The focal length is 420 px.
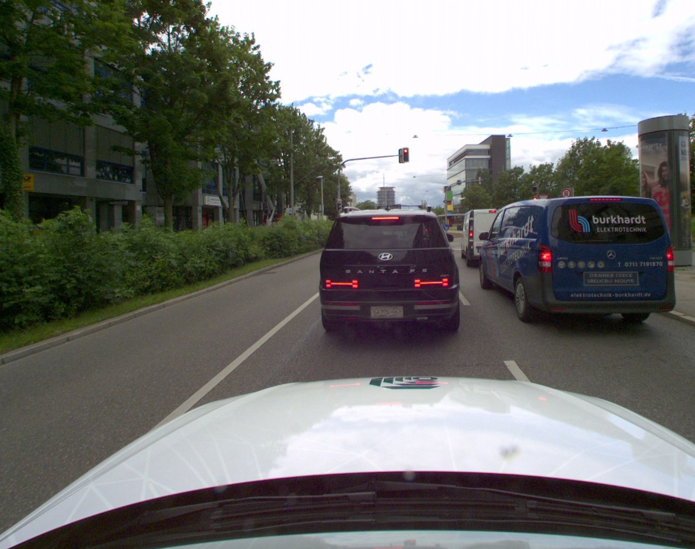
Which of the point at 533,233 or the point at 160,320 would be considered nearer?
the point at 533,233

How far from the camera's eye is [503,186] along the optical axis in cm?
6193

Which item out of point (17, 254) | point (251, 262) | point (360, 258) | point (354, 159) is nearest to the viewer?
point (360, 258)

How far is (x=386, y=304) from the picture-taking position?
497cm

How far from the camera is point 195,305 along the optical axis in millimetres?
9224

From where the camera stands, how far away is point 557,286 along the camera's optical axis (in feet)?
17.3

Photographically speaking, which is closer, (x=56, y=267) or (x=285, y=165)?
(x=56, y=267)

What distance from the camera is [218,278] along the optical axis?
1282cm

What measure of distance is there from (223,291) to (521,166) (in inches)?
2422

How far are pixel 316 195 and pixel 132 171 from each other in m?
27.1

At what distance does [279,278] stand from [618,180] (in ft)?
128

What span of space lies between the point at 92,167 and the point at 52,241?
16945 mm

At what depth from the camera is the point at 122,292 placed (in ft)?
26.8

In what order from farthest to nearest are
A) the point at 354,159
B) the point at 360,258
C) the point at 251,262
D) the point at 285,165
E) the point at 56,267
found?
the point at 285,165 → the point at 354,159 → the point at 251,262 → the point at 56,267 → the point at 360,258

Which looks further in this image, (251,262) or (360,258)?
(251,262)

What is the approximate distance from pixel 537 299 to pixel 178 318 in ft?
19.9

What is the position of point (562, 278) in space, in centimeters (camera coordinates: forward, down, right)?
(522, 6, 285)

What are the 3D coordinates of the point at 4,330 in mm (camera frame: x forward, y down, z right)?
(6770, 734, -4833)

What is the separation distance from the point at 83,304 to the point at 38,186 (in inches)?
571

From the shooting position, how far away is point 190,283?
11798mm

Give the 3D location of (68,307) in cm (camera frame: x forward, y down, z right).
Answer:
(787, 49, -468)

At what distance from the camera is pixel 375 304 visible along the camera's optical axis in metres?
5.04

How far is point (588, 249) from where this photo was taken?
5.12 meters
